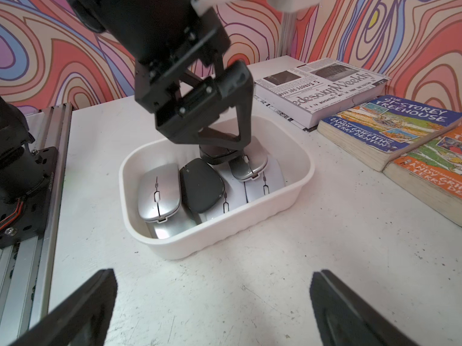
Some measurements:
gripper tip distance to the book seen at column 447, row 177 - 36.7 cm
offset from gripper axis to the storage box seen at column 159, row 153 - left 9.8 cm, down 4.5 cm
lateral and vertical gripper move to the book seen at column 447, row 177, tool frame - right 31.4 cm, down 4.9 cm
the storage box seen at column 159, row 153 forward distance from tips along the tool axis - 24.6 cm
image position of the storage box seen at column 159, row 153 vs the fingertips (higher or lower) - higher
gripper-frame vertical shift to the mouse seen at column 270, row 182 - down 6.4 cm
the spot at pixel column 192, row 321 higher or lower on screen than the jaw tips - lower
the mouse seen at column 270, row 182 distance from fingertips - 21.6 cm
